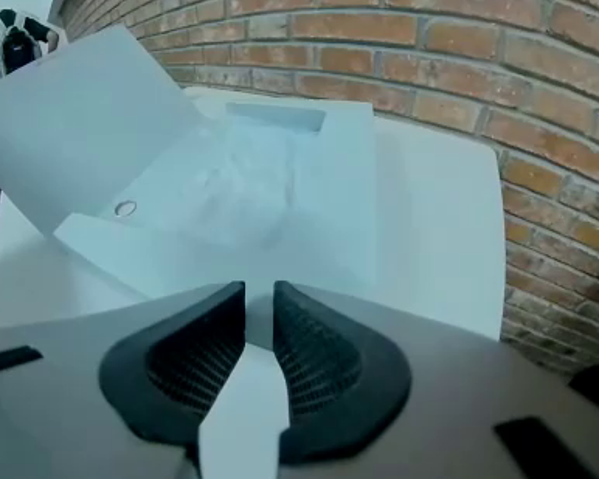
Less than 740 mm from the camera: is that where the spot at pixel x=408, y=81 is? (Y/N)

Y

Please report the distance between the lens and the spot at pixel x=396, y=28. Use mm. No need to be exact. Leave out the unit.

261

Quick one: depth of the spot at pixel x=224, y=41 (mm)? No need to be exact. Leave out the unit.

415

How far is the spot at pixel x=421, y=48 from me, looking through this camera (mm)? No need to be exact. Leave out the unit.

267

